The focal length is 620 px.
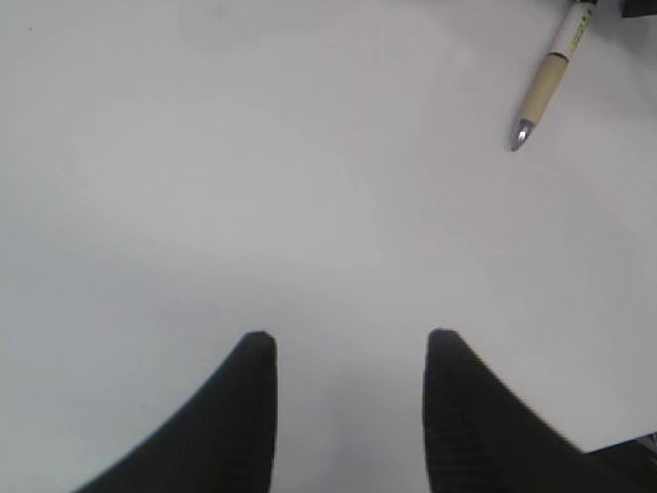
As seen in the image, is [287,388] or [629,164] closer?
[287,388]

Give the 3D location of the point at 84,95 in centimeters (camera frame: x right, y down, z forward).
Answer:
(-11.8, -7.3, 30.2)

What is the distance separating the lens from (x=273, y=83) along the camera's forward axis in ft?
1.025

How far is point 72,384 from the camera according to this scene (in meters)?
0.297

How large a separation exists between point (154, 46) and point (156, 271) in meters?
0.111

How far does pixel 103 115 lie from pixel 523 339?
23.7 centimetres

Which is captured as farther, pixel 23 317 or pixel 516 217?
pixel 516 217

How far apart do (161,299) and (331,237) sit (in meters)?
0.087

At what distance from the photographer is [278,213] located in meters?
0.310

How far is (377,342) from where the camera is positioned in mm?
314

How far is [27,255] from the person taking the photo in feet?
0.974

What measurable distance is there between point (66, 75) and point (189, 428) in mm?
264

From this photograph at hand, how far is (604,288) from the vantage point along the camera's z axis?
1.076ft

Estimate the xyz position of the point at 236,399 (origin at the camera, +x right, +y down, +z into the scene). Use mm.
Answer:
(-13, 22, 93)

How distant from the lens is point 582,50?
33.3cm

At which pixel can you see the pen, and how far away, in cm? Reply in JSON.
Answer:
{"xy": [551, 72], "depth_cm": 32.0}

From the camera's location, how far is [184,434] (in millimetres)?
84
